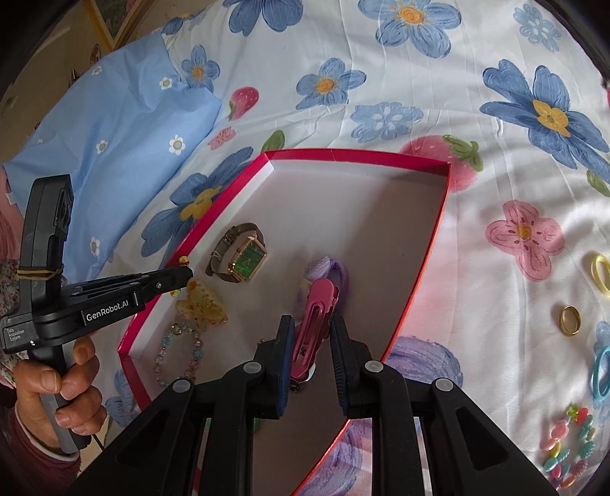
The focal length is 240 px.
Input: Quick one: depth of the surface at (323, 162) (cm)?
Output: 22.8 centimetres or so.
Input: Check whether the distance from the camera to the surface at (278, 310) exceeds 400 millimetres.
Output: no
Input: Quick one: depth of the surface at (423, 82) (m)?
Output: I'd say 0.284 metres.
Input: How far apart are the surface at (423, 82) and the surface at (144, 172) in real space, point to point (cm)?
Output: Just about 61.6 centimetres.
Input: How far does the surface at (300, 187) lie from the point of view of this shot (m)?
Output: It's roughly 0.235 metres from the lens.
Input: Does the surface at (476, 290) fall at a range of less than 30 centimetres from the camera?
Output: yes
